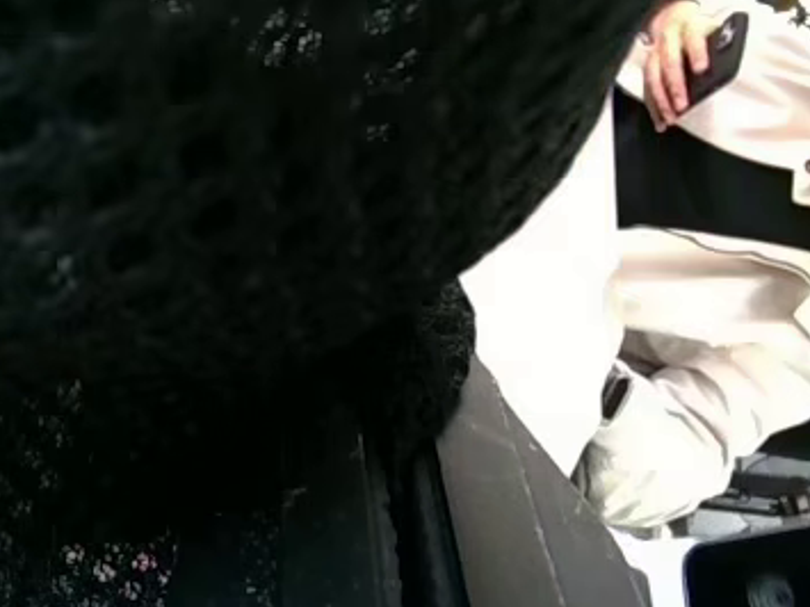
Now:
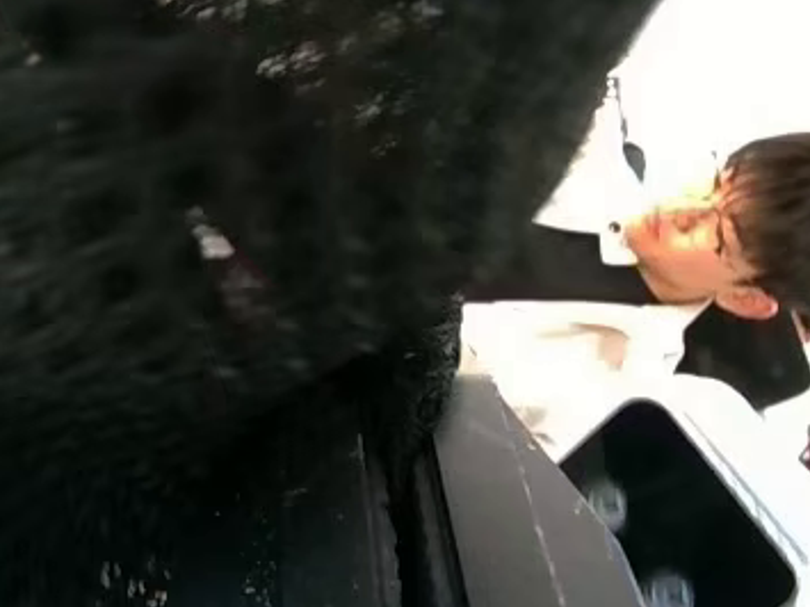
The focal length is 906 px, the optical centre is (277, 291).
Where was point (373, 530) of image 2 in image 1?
on the gripper
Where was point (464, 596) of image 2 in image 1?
on the gripper
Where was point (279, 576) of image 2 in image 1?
on the gripper
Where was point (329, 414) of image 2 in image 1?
on the gripper
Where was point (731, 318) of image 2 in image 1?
out of view
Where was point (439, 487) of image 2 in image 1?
on the gripper
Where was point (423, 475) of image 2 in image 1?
on the gripper
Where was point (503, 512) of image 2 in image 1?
on the gripper
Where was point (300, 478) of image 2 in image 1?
on the gripper
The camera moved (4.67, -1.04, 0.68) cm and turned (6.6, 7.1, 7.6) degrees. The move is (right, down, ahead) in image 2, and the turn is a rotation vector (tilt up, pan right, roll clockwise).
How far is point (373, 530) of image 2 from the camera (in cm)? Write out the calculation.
In image 1: it moves with the camera, so can't triangulate
Depth by eye ≈ 6.5 cm
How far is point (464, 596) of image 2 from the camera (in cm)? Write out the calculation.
In image 1: it moves with the camera, so can't triangulate
Depth by eye ≈ 6.2 cm
